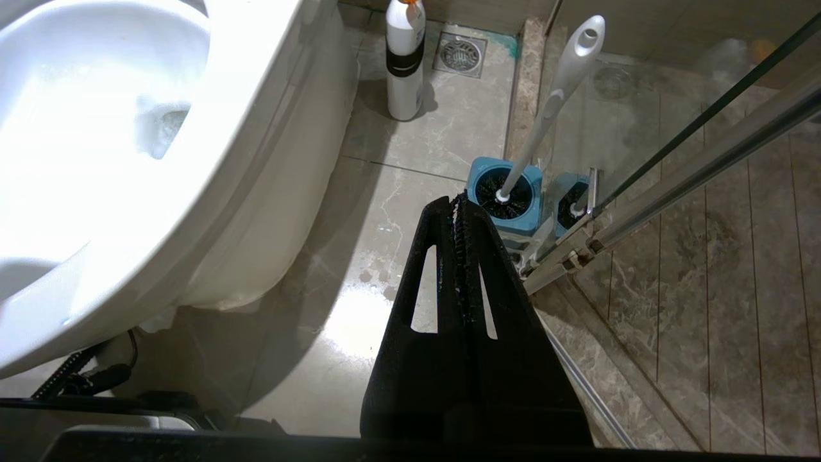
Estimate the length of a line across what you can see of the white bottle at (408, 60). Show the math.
Actual size ≈ 5.8 cm
Edge pixels: (385, 60), (422, 60)
Size in the image = 422 - 385 = 37 px
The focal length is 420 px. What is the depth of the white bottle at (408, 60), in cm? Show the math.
Depth = focal length · actual size / size in the image = 420 · 5.8 / 37 = 65.8 cm
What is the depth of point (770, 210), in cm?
75.2
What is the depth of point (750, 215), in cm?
74.5
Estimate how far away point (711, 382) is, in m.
0.642
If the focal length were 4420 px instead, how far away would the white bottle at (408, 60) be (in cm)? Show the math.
Depth = focal length · actual size / size in the image = 4420 · 5.8 / 37 = 692.9 cm
